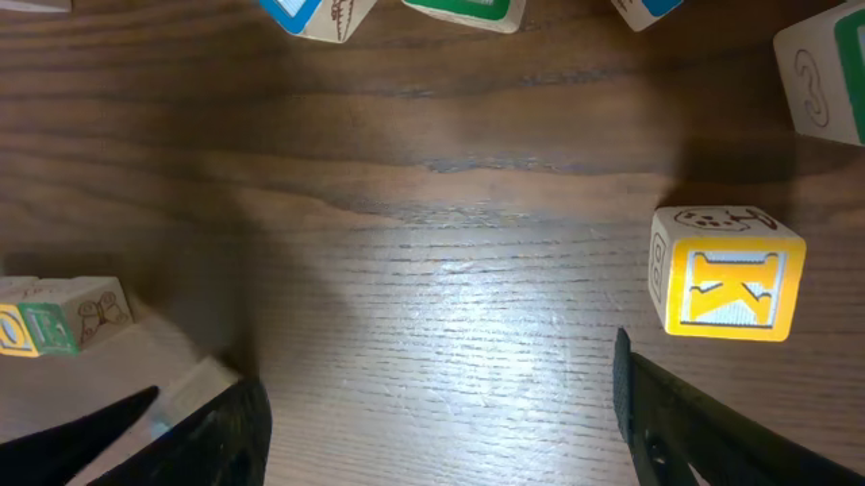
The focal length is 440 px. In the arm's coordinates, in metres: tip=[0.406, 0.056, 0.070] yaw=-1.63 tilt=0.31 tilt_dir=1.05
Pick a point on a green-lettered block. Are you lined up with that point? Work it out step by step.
Green-lettered block: at (54, 321)
Spot straight below the gripper: (485, 274)
Gap right in the image ≈ -0.198 m
Gap up in the image ≈ -0.036 m
Image right, in the arm's axes = (cos(yaw), sin(yaw)) = (cos(-1.63), sin(-1.63)) = (-0.059, -0.998)
Image up, in the arm's axes = (-sin(yaw), cos(yaw)) = (0.998, -0.059)
Move = gap right · image right + gap up · image up = -0.198 · (-0.059, -0.998) + (-0.036) · (0.998, -0.059) = (-0.024, 0.200) m
Target = tip + move = (0.406, 0.056) + (-0.024, 0.200) = (0.382, 0.256) m
Length of the move = √((-0.024)² + 0.200²) = 0.201 m
Lined up (within 0.02 m)? 0.201 ≥ 0.02, so no
